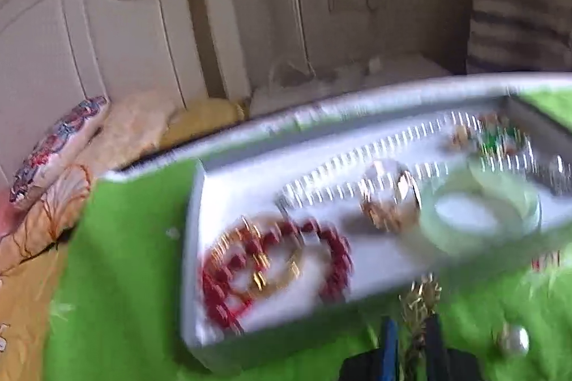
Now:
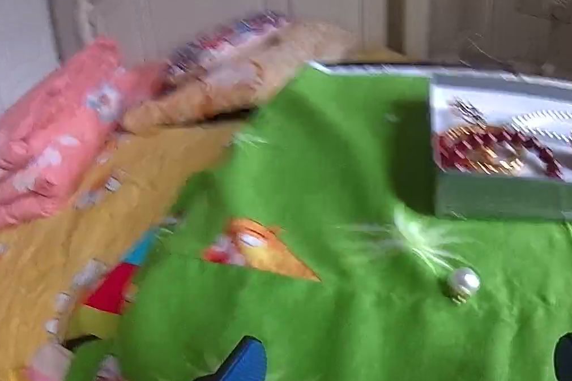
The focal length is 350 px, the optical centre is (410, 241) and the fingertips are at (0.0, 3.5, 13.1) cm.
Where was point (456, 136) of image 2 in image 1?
[225, 250]
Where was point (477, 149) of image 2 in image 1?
[251, 260]
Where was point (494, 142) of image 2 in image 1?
[265, 244]
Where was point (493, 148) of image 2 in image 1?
[268, 250]
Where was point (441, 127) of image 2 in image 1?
[208, 242]
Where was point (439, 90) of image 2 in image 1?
[209, 180]
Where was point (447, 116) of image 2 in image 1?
[219, 217]
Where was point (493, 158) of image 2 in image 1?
[267, 268]
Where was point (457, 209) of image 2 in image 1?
[236, 362]
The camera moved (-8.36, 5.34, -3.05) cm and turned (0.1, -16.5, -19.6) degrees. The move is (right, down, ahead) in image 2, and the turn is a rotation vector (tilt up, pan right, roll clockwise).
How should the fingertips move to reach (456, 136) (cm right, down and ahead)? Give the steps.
Match in image 1: (225, 250)
Lens distortion: too large to triangulate
Estimated depth ≈ 24.3 cm
Right of the camera ≈ 3.3 cm
Down from the camera ≈ -7.6 cm
Offset = (right, down, depth) − fingertips = (3.3, -7.6, 24.3) − (0.0, 3.5, 13.1) = (3.3, -11.1, 11.2) cm
Would closing now pinch that exact spot? no
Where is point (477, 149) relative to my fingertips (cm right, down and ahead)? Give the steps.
Match in image 1: (251, 260)
Lens distortion: too large to triangulate
Estimated depth ≈ 23.0 cm
Right of the camera ≈ 4.5 cm
Down from the camera ≈ -6.2 cm
Offset = (right, down, depth) − fingertips = (4.5, -6.2, 23.0) − (0.0, 3.5, 13.1) = (4.5, -9.7, 9.9) cm
Would closing now pinch that exact spot? no
